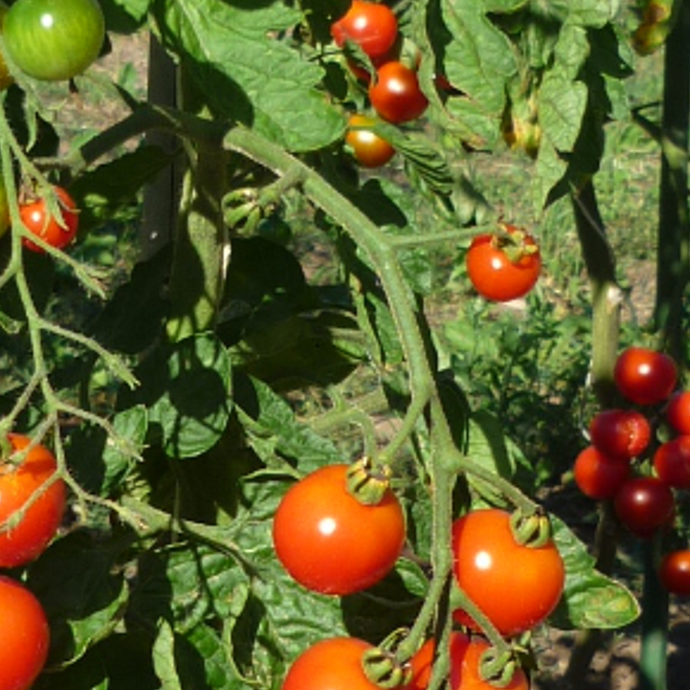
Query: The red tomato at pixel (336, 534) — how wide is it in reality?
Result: 1.4 inches
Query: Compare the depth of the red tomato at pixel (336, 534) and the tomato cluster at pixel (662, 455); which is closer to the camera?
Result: The red tomato
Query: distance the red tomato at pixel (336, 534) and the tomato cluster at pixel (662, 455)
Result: 25.6 inches
